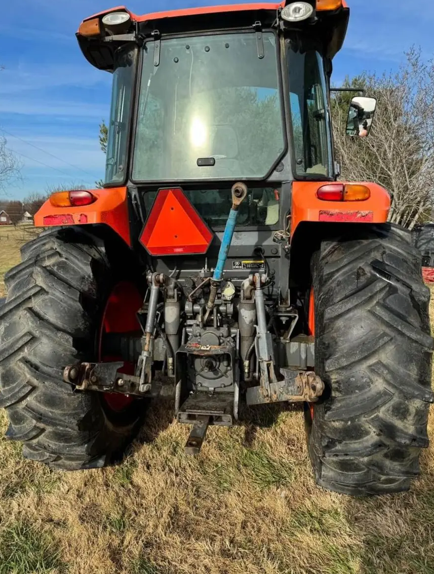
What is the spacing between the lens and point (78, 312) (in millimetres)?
2390

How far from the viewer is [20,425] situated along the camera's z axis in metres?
2.38

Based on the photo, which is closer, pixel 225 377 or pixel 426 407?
pixel 426 407

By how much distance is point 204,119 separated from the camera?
289 cm

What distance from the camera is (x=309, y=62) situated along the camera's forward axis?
3.00 m

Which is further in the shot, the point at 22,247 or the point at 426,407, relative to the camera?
the point at 22,247

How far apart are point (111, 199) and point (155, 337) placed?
909 mm

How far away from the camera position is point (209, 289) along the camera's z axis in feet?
9.78

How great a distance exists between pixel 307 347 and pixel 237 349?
0.43 metres

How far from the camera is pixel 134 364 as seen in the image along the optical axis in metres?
3.24

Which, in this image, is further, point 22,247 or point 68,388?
point 22,247

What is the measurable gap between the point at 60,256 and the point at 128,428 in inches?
52.1

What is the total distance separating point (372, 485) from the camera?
222 cm

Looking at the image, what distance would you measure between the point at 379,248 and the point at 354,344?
1.83 feet

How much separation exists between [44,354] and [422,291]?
1940mm

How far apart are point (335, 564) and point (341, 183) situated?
1.88 meters

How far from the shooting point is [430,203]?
13846mm

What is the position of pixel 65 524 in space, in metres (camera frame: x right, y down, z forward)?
(-0.85, 1.33, 2.46)

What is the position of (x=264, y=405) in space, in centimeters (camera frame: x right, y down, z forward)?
(41, 102, 383)

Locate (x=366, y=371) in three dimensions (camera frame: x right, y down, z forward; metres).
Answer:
(0.70, 0.40, 2.11)

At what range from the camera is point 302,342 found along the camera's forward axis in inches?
107
